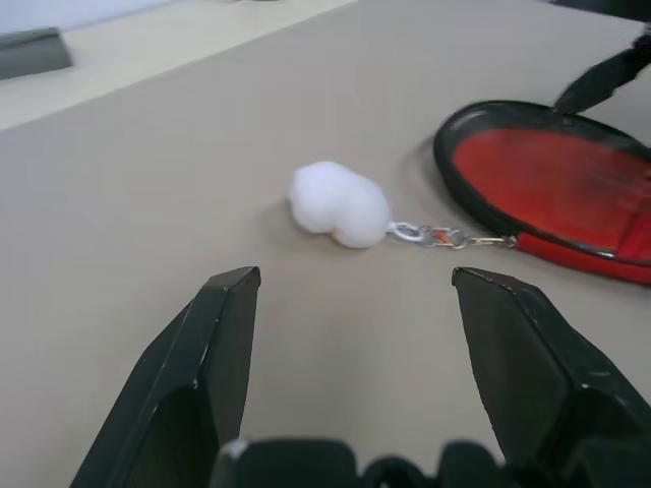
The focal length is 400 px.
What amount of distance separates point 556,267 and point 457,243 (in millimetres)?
66

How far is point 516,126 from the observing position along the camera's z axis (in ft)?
1.100

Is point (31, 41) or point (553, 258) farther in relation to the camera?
point (31, 41)

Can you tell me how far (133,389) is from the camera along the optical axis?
60mm

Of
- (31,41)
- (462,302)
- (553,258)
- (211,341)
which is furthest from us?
(31,41)

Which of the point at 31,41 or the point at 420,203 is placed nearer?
the point at 420,203

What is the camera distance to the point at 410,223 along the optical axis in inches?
10.60

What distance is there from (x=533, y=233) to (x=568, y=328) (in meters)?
0.197

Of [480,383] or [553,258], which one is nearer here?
[480,383]

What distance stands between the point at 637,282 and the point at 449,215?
0.394ft

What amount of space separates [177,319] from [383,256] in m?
0.187

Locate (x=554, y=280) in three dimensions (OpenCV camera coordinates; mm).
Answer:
(143, 21, 247)

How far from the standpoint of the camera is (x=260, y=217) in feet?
0.878

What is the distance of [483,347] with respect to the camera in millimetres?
86

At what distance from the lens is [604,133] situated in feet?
1.096

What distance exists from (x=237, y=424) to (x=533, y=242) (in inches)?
8.86

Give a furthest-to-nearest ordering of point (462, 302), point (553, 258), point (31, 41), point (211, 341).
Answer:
point (31, 41)
point (553, 258)
point (462, 302)
point (211, 341)

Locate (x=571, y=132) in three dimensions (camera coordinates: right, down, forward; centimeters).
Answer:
(20.8, -9.7, 33.4)

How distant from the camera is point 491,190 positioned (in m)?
0.272

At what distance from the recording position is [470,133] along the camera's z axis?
323 mm

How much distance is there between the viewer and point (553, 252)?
0.242 meters

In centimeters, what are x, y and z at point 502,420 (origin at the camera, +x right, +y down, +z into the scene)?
(3.4, 3.3, 7.6)
